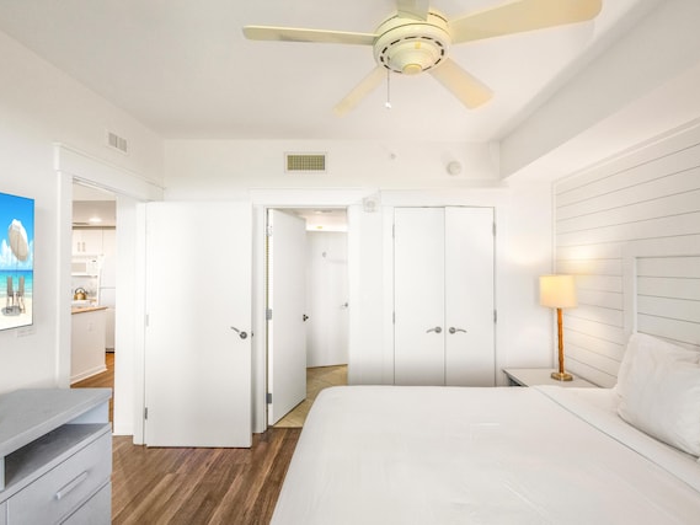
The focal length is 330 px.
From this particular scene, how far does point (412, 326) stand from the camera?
9.58ft

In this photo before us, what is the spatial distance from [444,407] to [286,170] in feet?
7.70

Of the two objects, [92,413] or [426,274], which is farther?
[426,274]

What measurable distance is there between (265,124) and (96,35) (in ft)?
3.80

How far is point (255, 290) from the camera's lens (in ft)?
9.89

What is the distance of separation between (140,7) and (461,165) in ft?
8.18

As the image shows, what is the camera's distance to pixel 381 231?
2.99 m

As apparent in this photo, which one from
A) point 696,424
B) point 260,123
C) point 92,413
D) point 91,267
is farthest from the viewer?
point 91,267

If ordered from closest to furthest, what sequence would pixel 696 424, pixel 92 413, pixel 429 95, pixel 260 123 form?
pixel 696 424
pixel 92 413
pixel 429 95
pixel 260 123

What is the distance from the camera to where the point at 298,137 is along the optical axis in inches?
116

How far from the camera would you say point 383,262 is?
297 centimetres

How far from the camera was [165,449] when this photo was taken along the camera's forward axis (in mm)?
2759

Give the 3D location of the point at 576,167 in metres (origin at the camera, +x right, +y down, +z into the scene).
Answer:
(1.78, -0.74, 2.49)

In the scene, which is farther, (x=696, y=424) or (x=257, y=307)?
(x=257, y=307)

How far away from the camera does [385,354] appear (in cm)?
294

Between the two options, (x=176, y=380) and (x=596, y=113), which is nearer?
(x=596, y=113)

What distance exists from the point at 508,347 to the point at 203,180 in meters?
3.18

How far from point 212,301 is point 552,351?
3.04 metres

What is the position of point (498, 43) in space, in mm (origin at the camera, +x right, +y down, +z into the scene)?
(787, -1151, 1688)

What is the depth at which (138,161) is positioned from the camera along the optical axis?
2.73 m

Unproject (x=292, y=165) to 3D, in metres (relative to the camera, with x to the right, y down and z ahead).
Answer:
(-0.52, -0.89, 3.03)

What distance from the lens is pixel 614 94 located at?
161cm

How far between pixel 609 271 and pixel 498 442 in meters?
1.57
